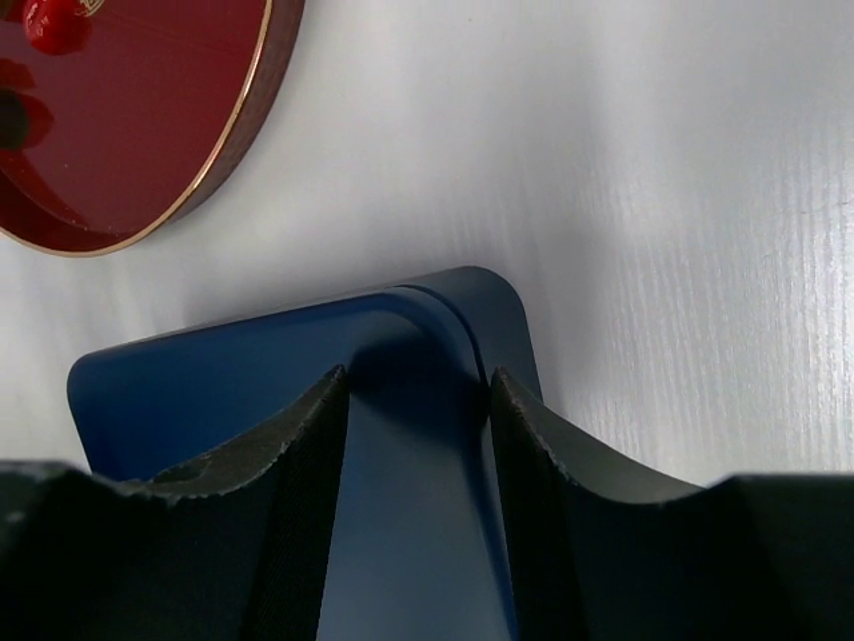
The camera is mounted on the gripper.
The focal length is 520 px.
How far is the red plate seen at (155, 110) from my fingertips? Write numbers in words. one hundred ninety-eight millimetres
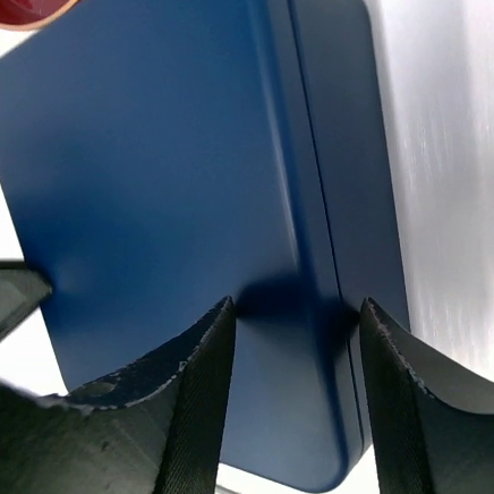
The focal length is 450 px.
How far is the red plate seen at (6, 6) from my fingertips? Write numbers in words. two hundred sixty-seven millimetres
